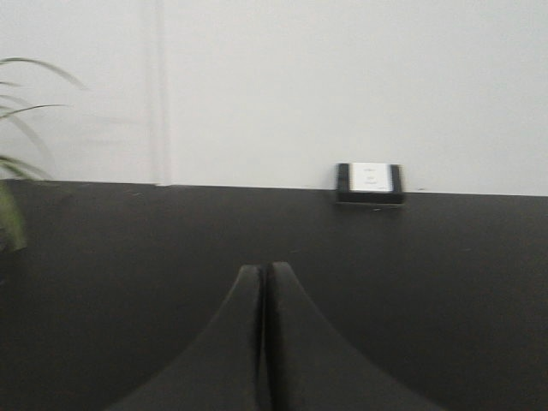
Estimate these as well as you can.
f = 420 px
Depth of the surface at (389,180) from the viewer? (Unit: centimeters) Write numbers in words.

Ninety-five centimetres

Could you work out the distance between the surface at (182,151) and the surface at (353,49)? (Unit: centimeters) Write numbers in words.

Forty-six centimetres

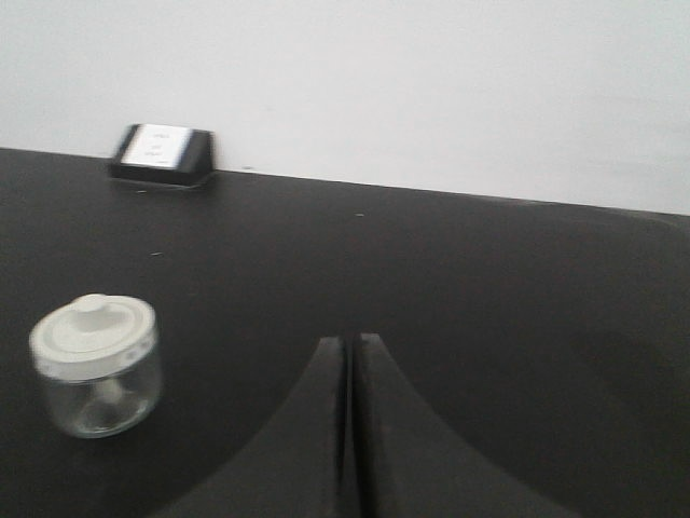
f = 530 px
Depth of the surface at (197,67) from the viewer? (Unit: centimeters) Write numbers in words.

Eighty-six centimetres

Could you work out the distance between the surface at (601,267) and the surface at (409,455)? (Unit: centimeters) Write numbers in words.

Sixty-eight centimetres

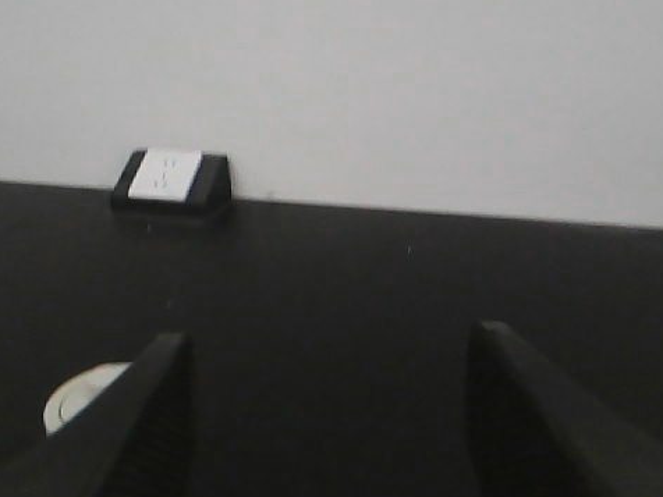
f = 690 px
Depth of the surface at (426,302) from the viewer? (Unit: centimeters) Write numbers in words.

Seventy-three centimetres

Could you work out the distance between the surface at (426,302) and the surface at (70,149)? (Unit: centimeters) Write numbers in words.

Sixty-three centimetres

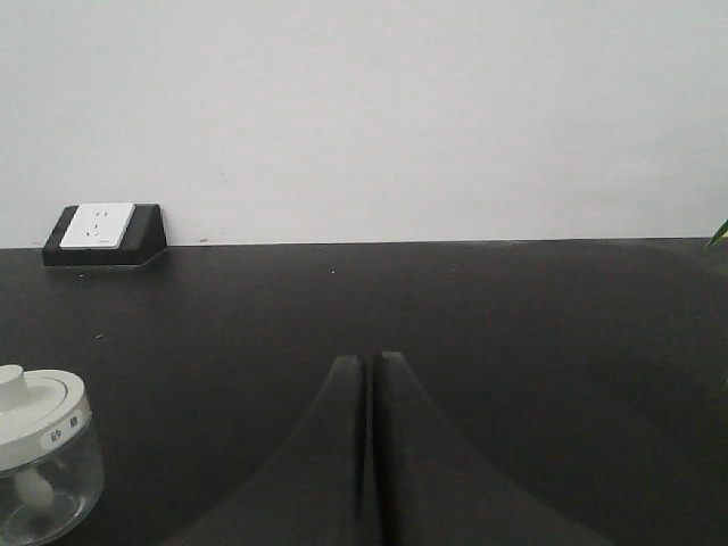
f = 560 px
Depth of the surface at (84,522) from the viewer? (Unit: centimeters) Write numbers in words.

Thirty-five centimetres

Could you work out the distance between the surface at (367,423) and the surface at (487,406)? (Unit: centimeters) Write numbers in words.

Thirty-eight centimetres

